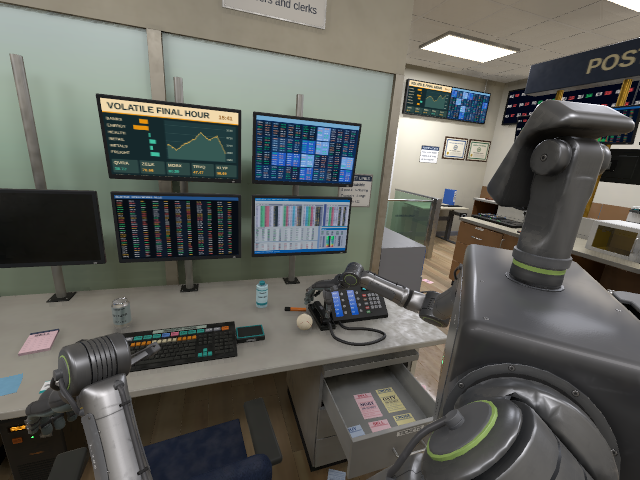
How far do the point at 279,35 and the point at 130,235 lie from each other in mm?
1220

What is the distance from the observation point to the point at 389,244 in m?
2.21

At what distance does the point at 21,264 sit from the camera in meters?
1.21

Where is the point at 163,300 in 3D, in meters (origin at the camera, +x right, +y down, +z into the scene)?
(-0.797, 0.308, 1.508)

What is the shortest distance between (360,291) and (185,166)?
39.77 inches

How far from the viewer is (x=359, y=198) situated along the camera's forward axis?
6.352 ft

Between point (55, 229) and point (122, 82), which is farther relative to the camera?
point (122, 82)

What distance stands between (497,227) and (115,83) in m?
3.37

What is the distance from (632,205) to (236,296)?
5.41 meters

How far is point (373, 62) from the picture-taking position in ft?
5.59

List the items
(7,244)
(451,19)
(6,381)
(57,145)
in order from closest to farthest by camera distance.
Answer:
1. (6,381)
2. (7,244)
3. (57,145)
4. (451,19)

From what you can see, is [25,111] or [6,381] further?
[25,111]

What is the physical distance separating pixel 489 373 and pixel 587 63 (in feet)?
12.69

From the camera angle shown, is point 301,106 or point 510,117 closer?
point 301,106

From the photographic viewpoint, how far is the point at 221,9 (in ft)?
4.62

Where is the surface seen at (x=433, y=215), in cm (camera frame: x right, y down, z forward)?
(177.4, -38.3, 462.9)

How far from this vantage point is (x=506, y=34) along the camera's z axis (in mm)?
3690

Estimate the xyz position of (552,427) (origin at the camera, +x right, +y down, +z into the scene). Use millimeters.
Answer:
(183, 148, 233)

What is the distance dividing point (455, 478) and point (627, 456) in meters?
0.19

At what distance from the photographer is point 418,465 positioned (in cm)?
26.3

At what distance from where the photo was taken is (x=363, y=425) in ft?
3.95

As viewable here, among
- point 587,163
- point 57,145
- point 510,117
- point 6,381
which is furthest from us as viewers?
point 510,117

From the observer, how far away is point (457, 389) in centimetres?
29.8
